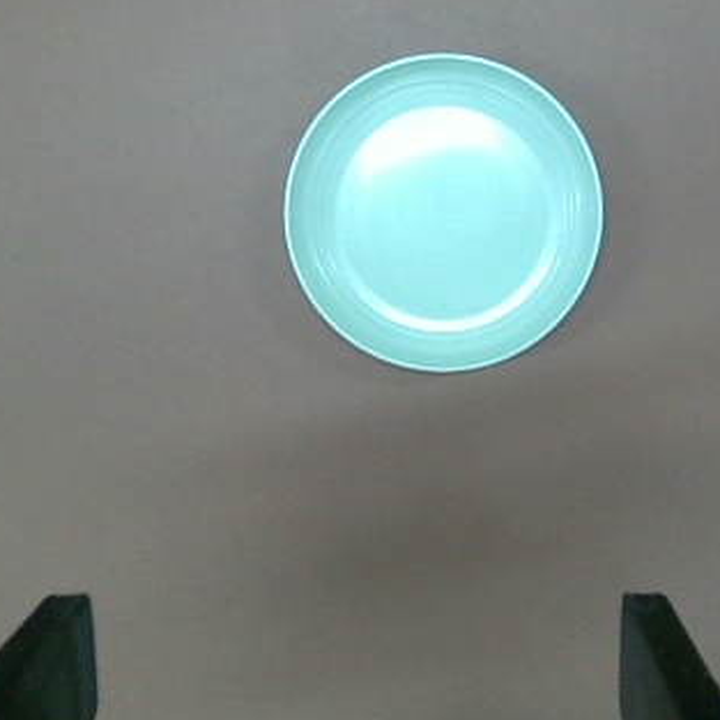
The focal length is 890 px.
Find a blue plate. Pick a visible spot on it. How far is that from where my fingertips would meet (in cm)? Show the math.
Where the fingertips would meet: at (360, 614), depth ≈ 16.4 cm
Blue plate: at (442, 185), depth ≈ 57.4 cm
Ahead = object depth - fingertip depth = 57.4 - 16.4 = 41.0 cm
Right of the fingertips ≈ 2.7 cm
Down from the fingertips ≈ -12.1 cm
Total distance = √(ahead² + right² + down²) = √(41.0² + 2.7² + (-12.1)²) = 42.8 cm
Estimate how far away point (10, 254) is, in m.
0.587
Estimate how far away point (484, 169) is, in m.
0.572
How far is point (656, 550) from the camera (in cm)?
59.6
